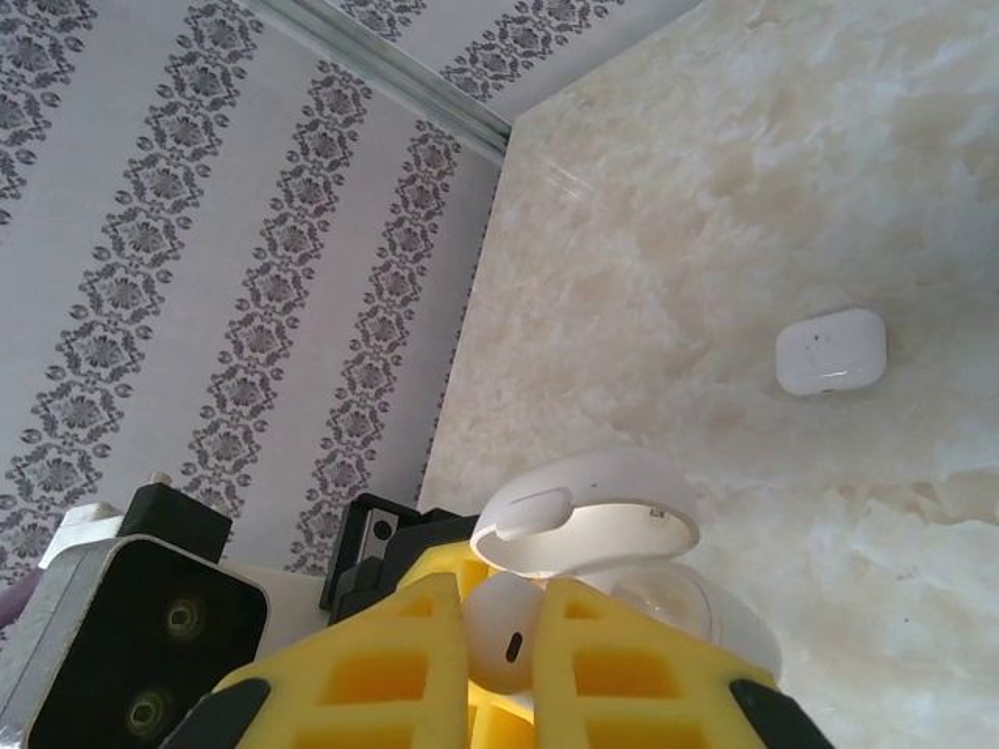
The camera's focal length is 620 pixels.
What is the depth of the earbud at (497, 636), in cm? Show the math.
True size ≈ 1.6 cm
Opposite edges: (490, 690), (506, 573)
Size in the image = √((506 − 490)² + (690 − 573)²) = 118 px
Depth = focal length × true size ÷ size in the image = 620 × 1.6 ÷ 118 = 8.4 cm
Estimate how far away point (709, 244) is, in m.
0.462
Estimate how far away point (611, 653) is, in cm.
7.1
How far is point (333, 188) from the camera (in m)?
0.720
